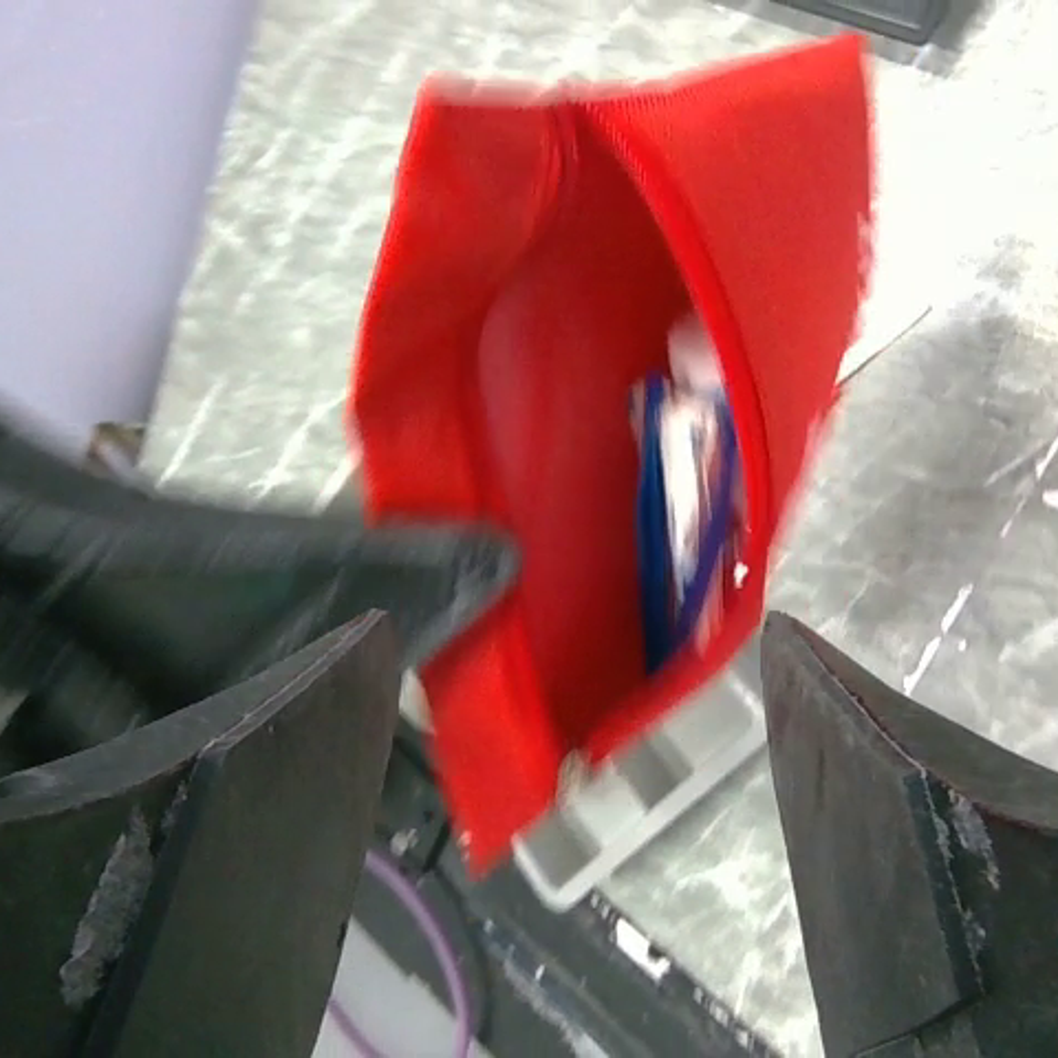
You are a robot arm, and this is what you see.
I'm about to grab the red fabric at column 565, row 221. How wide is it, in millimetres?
I'd put it at 90 millimetres.
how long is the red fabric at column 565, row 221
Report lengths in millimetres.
Somewhere around 178 millimetres.
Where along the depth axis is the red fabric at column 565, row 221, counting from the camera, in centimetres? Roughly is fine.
Depth: 17 centimetres.
